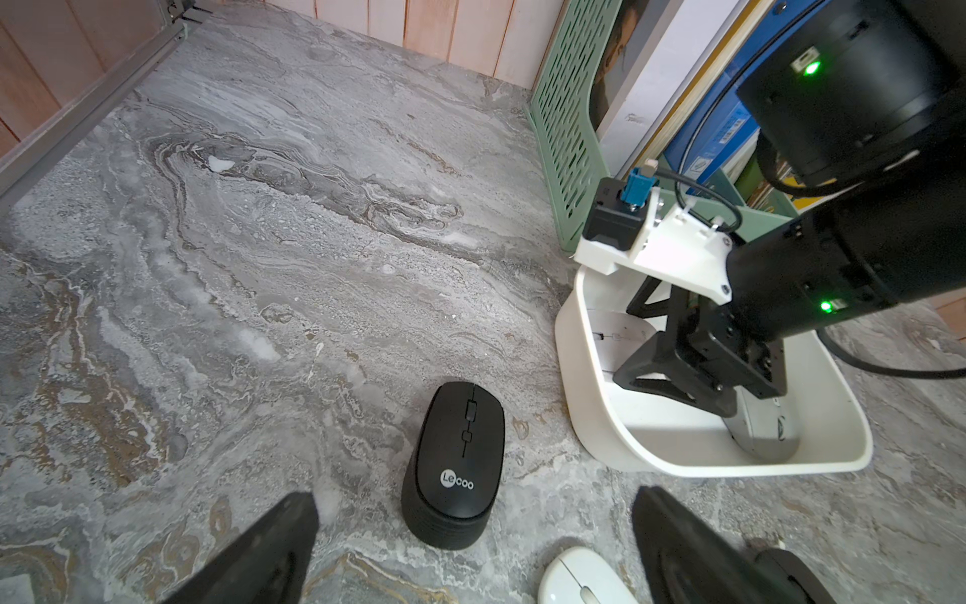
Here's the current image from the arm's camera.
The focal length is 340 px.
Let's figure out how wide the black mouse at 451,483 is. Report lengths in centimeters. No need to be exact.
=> Roughly 6 cm.
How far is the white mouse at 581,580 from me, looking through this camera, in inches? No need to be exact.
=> Roughly 8 in.
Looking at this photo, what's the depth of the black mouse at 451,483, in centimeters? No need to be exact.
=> Roughly 20 cm.
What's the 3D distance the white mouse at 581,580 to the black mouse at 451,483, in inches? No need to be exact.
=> Roughly 4 in.
